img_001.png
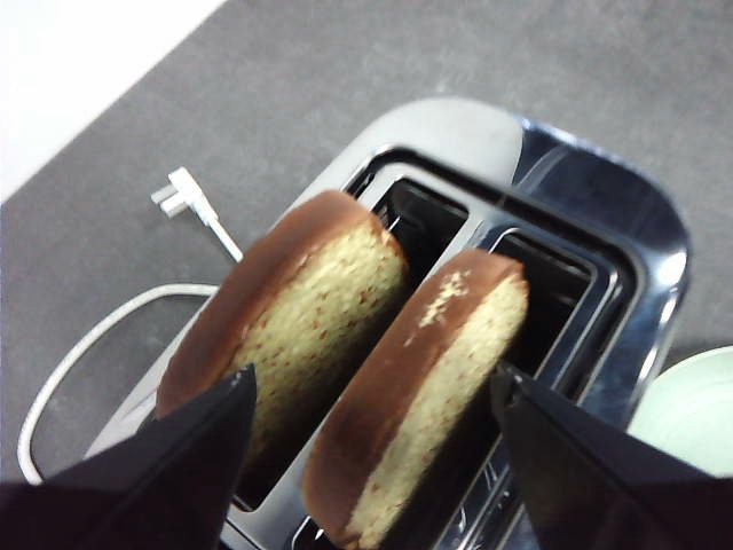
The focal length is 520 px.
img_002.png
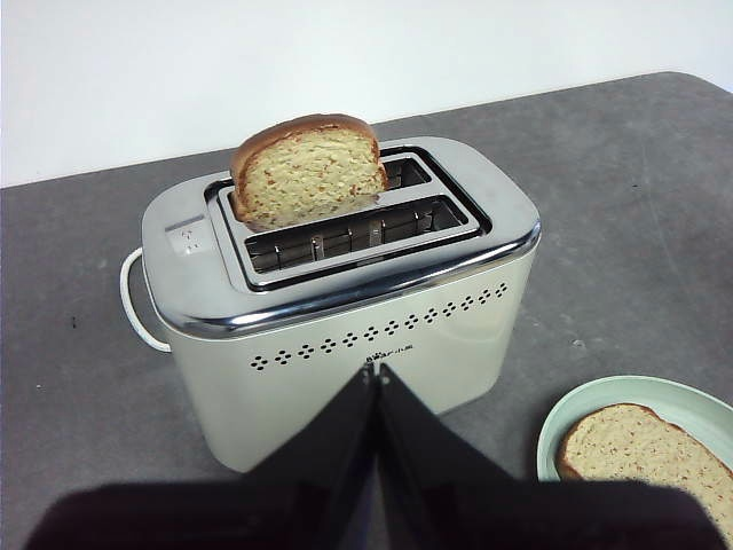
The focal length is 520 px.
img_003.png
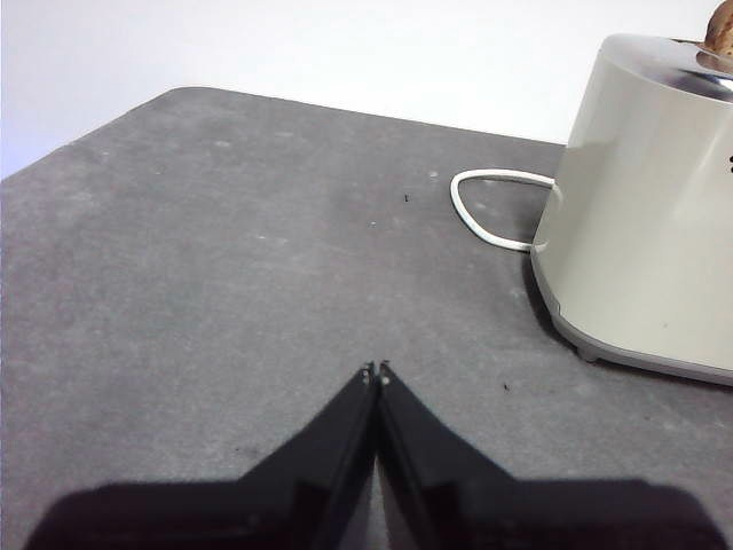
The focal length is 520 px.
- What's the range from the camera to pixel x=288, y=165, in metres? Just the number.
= 0.544
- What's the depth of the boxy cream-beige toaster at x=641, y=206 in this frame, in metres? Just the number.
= 0.279
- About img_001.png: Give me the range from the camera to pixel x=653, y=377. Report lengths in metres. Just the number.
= 0.184
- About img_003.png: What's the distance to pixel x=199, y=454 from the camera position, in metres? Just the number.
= 0.243
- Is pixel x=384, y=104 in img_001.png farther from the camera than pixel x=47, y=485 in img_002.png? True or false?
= True
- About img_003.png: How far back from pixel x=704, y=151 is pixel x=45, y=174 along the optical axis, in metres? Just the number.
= 0.201
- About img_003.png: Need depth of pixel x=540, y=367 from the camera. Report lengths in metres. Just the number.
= 0.328
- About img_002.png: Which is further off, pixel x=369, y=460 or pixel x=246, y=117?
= pixel x=246, y=117
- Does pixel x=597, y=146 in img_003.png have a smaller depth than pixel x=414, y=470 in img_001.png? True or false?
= False
